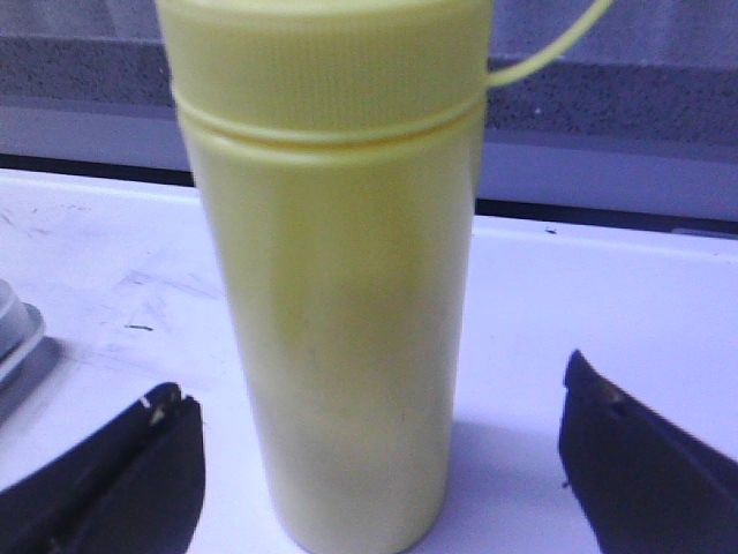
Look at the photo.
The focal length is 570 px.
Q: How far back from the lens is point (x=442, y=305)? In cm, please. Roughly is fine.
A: ~13 cm.
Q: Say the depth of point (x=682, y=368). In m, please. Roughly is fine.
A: ~0.25 m.
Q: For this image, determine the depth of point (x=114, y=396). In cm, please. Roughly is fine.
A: ~24 cm.
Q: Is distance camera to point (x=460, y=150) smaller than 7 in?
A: Yes.
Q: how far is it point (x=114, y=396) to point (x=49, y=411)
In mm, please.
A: ~26 mm.
